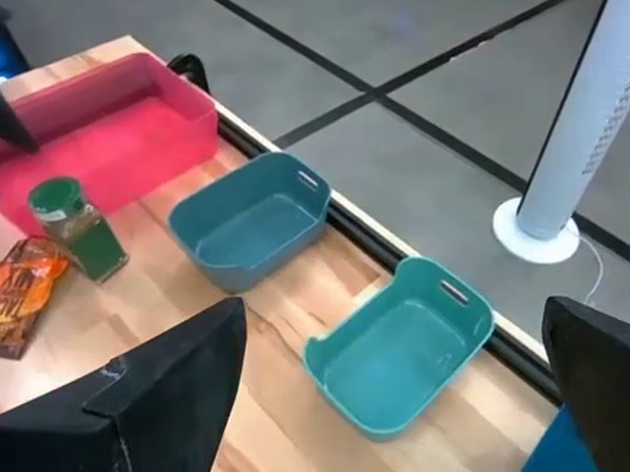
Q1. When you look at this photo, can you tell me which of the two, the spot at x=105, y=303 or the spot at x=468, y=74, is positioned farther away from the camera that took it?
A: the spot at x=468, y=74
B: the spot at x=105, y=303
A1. A

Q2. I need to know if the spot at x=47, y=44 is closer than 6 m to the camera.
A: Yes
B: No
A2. A

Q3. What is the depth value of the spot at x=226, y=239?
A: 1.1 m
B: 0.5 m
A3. B

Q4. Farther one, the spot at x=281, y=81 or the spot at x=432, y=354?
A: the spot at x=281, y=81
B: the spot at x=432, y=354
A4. A

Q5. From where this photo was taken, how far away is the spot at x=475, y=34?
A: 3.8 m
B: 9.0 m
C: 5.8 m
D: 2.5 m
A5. D

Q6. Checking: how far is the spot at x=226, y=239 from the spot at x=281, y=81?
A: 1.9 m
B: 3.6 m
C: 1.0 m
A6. A

